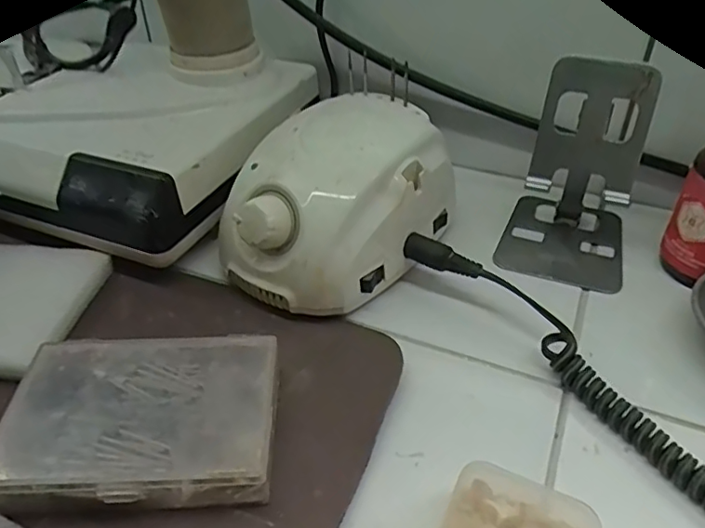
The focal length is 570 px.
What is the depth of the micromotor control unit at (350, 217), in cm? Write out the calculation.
Edges: (224, 206), (455, 206)
Physical size ≈ 14.1 cm
Size in the image = 455 - 224 = 231 px
Depth = focal length * physical size / size in the image = 570 * 14.1 / 231 = 34.8 cm
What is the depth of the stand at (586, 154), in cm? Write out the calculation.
Edges: (599, 58), (554, 281)
Physical size ≈ 13.9 cm
Size in the image = sqrt((599 - 554)^2 + (281 - 58)^2) = 227 px
Depth = focal length * physical size / size in the image = 570 * 13.9 / 227 = 34.9 cm
